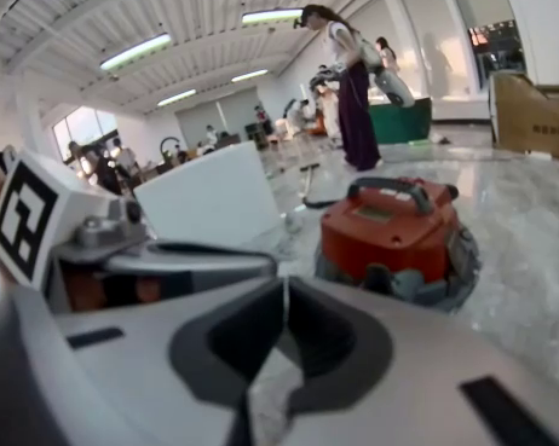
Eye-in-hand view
Along the viewing direction, how far away is the vacuum cleaner near 391,231 (feet)?

0.7 ft

Order the point at 173,84 and the point at 246,41 by distance to the camera: which is closest?

The point at 246,41

Guess how far the point at 378,92 is from the lens. [feet]

9.2 ft

I'd like to know how much farther the point at 173,69 is than the point at 338,219 from where the camera is. [feet]

9.3 ft

